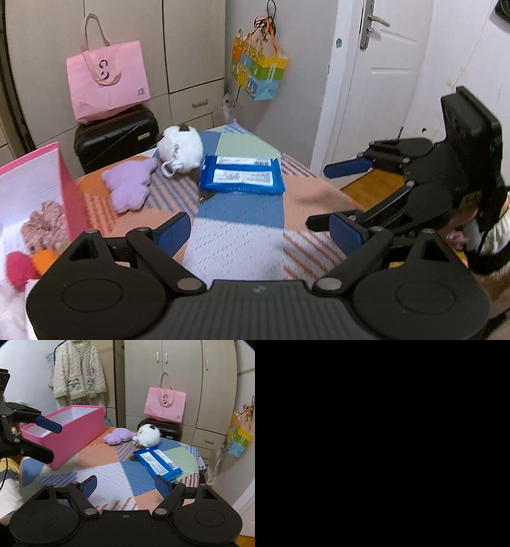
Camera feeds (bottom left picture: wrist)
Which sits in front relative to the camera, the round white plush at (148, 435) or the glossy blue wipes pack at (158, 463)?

glossy blue wipes pack

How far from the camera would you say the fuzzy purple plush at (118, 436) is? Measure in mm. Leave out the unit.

407

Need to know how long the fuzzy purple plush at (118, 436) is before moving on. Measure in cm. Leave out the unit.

10.2

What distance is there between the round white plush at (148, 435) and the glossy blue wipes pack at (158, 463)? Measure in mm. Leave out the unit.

98

